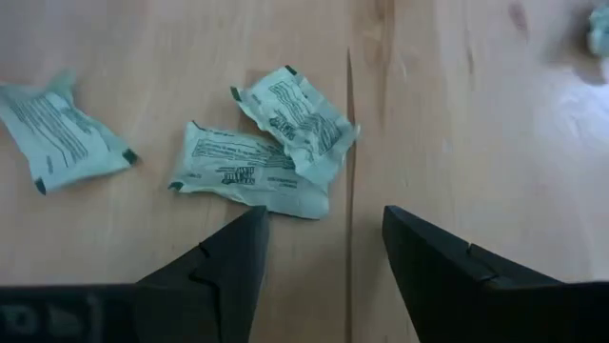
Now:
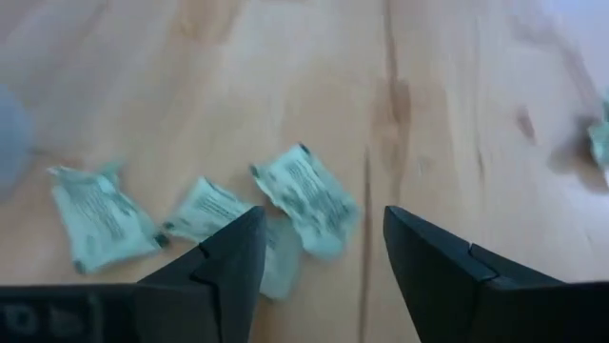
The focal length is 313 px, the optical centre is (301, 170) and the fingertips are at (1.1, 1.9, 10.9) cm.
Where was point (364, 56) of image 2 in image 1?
out of view
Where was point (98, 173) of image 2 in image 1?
[46, 90]
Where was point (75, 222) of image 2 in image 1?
[28, 140]
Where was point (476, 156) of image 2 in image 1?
[465, 52]
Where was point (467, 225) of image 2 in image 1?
[454, 129]
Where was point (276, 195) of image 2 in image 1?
[262, 119]
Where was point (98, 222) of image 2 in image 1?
[55, 140]
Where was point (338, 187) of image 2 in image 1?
[331, 110]
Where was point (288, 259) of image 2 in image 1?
[280, 180]
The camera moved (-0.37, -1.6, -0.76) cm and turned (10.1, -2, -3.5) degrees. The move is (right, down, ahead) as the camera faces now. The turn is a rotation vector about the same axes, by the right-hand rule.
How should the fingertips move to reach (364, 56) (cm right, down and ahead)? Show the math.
Match in image 1: out of view, so can't triangulate
Depth ≈ 17.9 cm
Right of the camera = (x - centre x) · depth / focal length = (364 - 301) · 17.9 / 313 = 3.6 cm
Down from the camera = (y - centre y) · depth / focal length = (56 - 170) · 17.9 / 313 = -6.5 cm
Offset = (right, down, depth) - fingertips = (3.6, -6.5, 17.9) - (1.1, 1.9, 10.9) = (2.5, -8.4, 7.0) cm
If I closed now, would that point be between the fingertips? no
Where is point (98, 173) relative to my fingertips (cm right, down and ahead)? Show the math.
Match in image 1: (46, 90)
Lens distortion: small
With the camera's turn undone = (46, 90) rotated by (-10.1, 2, 3.5) degrees = (75, 134)
Parallax in y = 134 - 173 = -39 px
Pixels from centre = 134 - 170 = -36 px
Depth = (focal length · move down - pixels from centre · move ahead) / parallax = (313 · (-1.6) - (-36) · (-0.76)) / (-39) = (-500.8 - 27.36) / (-39) = -528.16 / (-39) = 13.5 cm
Right of the camera ≈ -8.9 cm
Down from the camera ≈ 0.2 cm
Offset = (right, down, depth) - fingertips = (-8.9, 0.2, 13.5) - (1.1, 1.9, 10.9) = (-10.0, -1.7, 2.6) cm
If I closed now, would that point be between the fingertips? no
